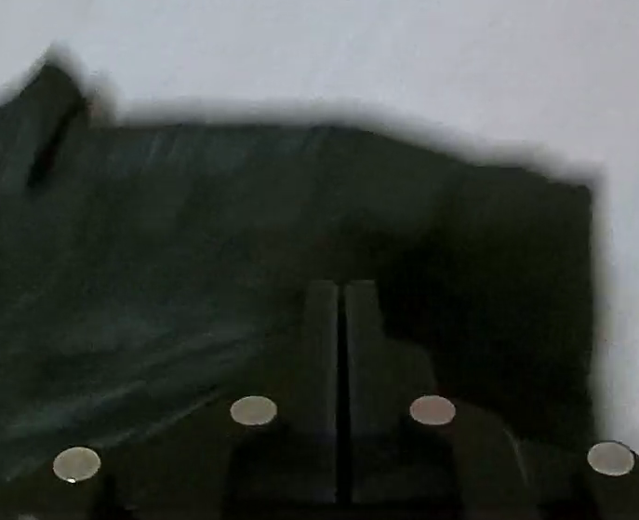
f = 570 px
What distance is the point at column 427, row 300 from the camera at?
18.7 cm.
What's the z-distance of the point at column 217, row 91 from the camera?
28.7 cm.
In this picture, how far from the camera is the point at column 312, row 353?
10.0 cm.
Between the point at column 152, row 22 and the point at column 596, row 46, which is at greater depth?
The point at column 152, row 22.
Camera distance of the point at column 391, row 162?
21.2 cm.
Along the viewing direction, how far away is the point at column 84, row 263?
20.9 cm.
